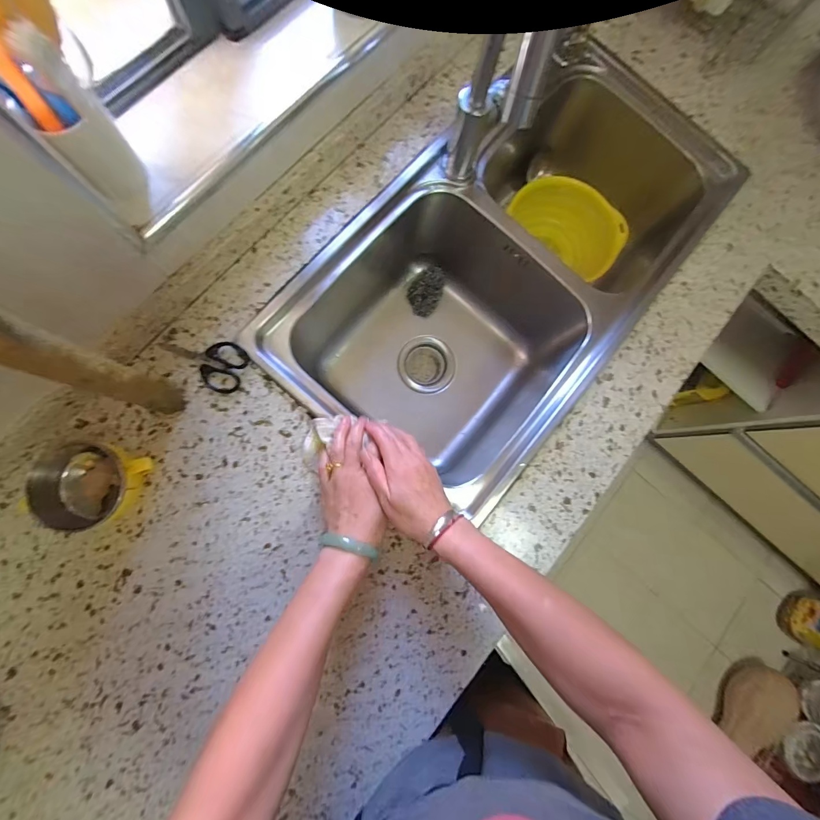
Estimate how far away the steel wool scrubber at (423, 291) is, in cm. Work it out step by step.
Opposite edges: (437, 266), (414, 315)
Actual span ≈ 10.5 cm
Apparent span = √((437 - 414)² + (315 - 266)²) = 54 px
Focal length ≈ 380 px
Distance = focal length × actual span / apparent span = 380 × 10.5 / 54 = 73.9 cm
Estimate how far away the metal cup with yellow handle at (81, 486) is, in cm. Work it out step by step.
Opposite edges: (24, 484), (145, 483)
Actual span ≈ 13.7 cm
Apparent span = √((145 - 24)² + (484 - 483)²) = 121 px
Distance = focal length × actual span / apparent span = 380 × 13.7 / 121 = 43.0 cm
